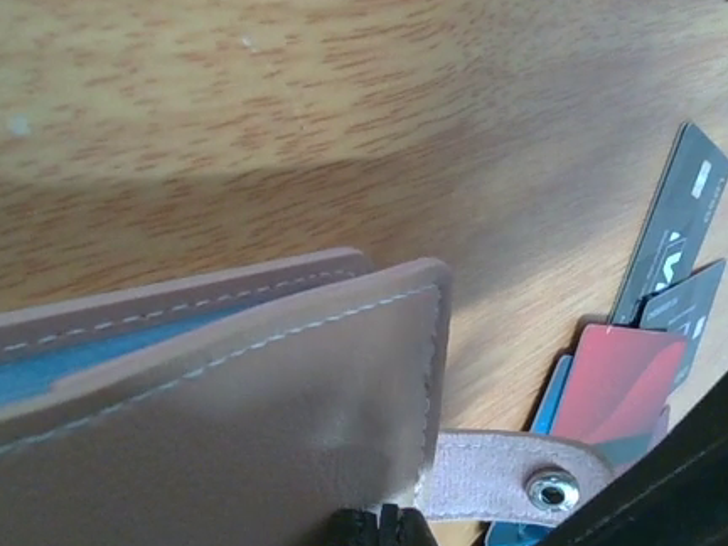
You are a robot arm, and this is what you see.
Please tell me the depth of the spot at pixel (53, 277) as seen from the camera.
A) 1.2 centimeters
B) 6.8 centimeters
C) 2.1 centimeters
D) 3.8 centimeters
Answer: B) 6.8 centimeters
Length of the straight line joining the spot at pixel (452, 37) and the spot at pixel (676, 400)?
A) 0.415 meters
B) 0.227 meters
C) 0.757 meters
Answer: B) 0.227 meters
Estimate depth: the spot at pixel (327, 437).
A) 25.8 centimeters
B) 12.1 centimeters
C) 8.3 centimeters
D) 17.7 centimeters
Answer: C) 8.3 centimeters
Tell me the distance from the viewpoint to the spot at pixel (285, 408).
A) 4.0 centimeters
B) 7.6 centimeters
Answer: B) 7.6 centimeters
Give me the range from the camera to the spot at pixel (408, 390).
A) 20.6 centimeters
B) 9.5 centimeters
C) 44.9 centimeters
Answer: B) 9.5 centimeters
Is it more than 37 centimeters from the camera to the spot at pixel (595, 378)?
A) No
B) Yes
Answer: A) No
